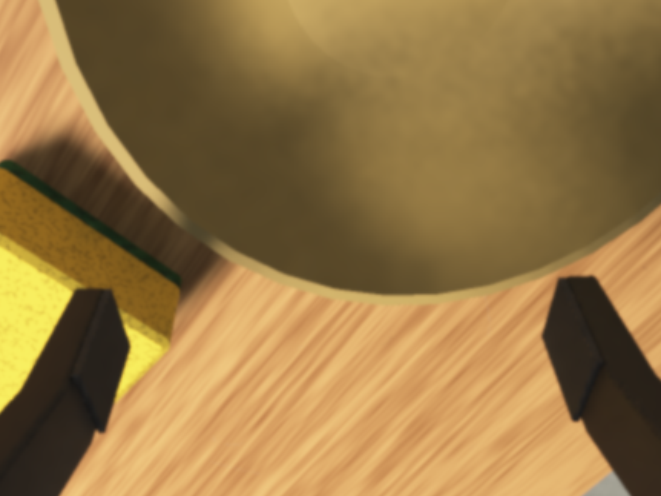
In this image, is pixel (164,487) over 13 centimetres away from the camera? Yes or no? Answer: Yes.
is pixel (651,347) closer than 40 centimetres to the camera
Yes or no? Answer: Yes.
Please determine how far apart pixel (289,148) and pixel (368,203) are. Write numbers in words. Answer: Three centimetres.
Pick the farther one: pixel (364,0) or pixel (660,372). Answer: Pixel (660,372).
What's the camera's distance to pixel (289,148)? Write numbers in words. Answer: Seventeen centimetres.
